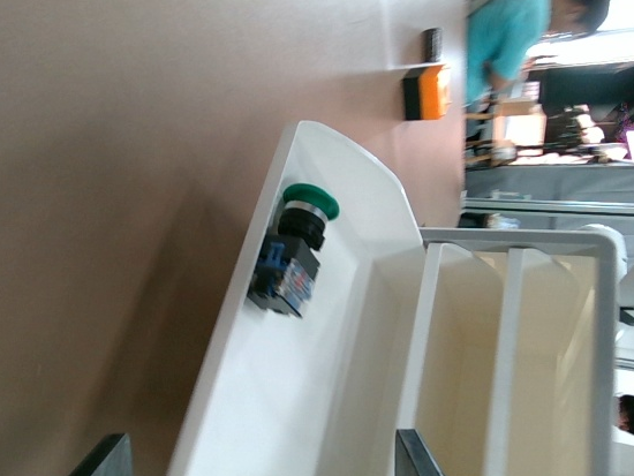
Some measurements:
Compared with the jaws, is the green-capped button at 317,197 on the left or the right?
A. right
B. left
A
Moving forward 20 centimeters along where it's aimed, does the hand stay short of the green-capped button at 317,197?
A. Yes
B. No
B
